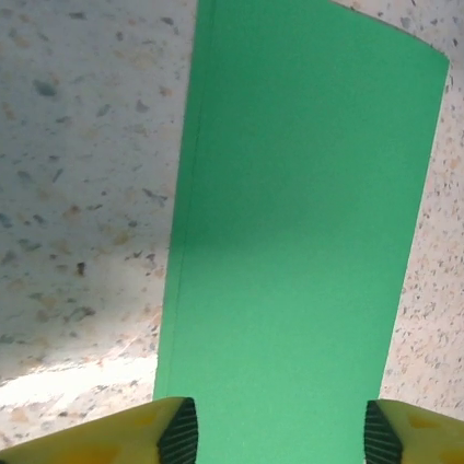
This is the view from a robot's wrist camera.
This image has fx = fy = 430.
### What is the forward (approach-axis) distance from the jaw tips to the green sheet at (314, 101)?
That'd be 2.9 in.

